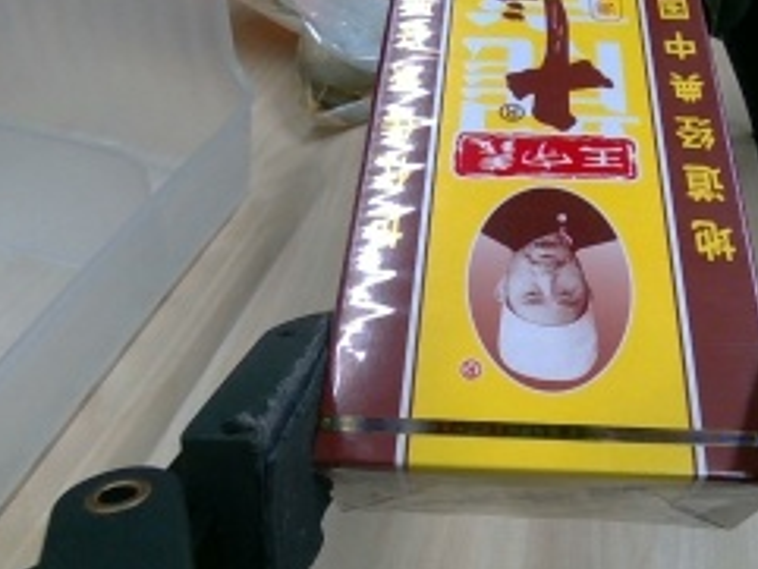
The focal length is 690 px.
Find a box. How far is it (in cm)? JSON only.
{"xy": [551, 385], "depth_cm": 8.5}
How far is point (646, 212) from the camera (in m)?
0.098
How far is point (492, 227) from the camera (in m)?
0.096
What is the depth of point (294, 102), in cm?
37.8
